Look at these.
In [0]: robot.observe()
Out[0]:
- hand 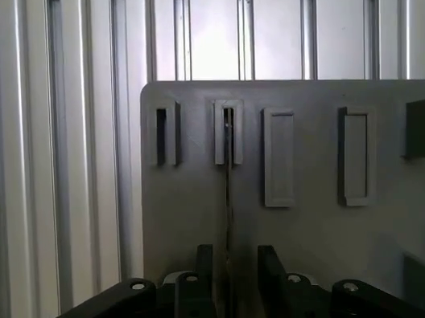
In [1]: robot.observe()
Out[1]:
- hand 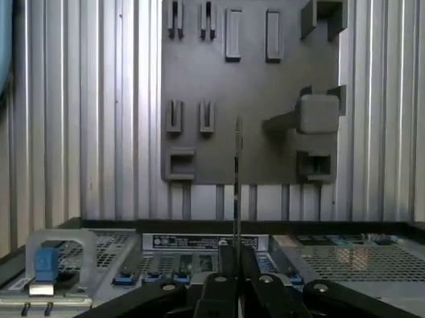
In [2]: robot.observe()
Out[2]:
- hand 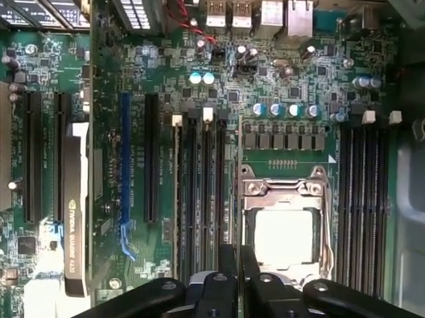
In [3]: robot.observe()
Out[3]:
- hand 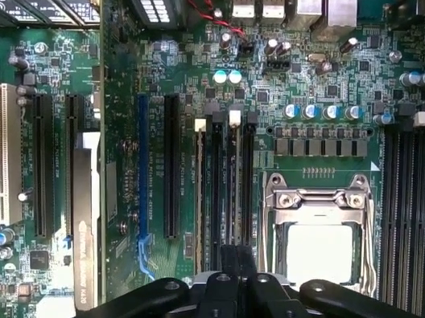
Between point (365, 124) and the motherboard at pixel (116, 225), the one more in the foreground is the motherboard at pixel (116, 225).
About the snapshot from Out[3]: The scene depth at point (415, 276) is 21.1 centimeters.
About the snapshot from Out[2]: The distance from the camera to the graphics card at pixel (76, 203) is 15.6 centimeters.
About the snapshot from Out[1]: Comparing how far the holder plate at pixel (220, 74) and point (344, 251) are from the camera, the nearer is point (344, 251).
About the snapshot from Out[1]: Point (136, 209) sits 36.3 centimeters from the camera.
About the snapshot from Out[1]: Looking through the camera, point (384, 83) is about 38.2 centimeters away.
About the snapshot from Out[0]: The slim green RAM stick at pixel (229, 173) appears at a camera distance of 18.9 centimeters.
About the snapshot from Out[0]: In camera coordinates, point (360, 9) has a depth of 19.6 centimeters.
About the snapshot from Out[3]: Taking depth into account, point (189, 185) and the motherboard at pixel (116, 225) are 6.4 centimeters apart.
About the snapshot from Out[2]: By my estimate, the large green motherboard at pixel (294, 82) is 23.4 centimeters from the camera.
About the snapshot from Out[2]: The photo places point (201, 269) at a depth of 22.8 centimeters.
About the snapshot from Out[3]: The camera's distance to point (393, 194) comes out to 20.9 centimeters.
